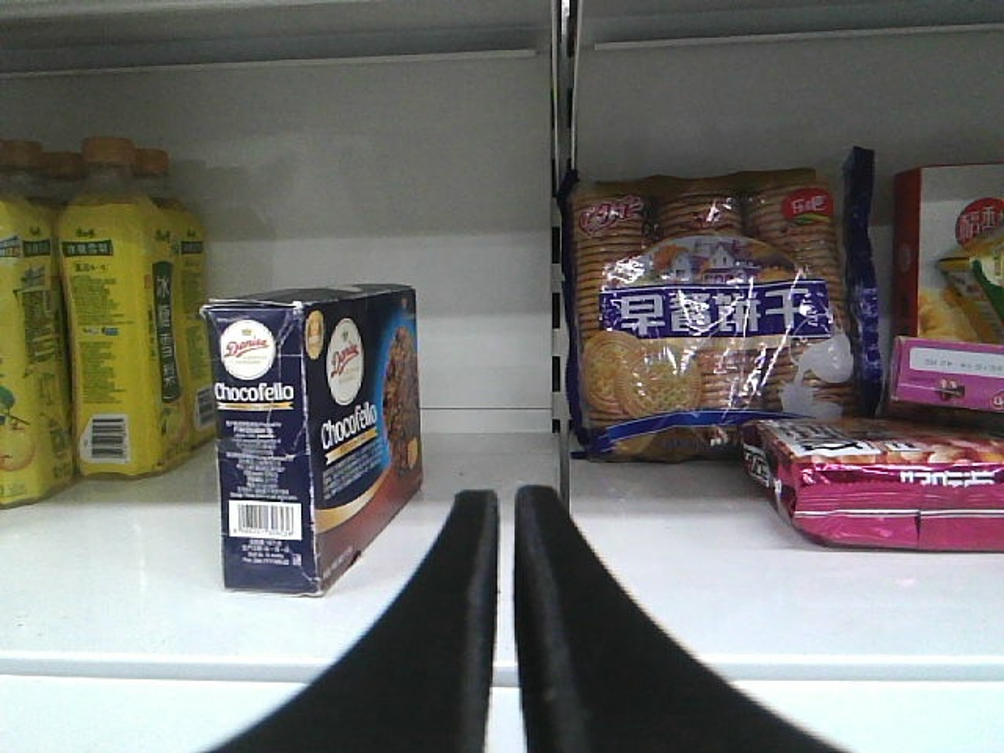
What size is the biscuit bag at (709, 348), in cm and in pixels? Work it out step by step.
Real span: about 17.9 cm
Opposite edges: (695, 179), (718, 456)
Span in the image = sqrt((718 - 695)^2 + (456 - 179)^2) = 278 px
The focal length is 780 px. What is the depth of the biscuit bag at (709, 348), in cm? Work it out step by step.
Depth = focal length * real span / span in the image = 780 * 17.9 / 278 = 50.2 cm
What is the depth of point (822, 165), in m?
0.542
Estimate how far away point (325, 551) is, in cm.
32.2
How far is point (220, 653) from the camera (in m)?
0.277
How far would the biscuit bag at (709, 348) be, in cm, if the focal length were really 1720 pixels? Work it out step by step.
Depth = focal length * real span / span in the image = 1720 * 17.9 / 278 = 110.7 cm
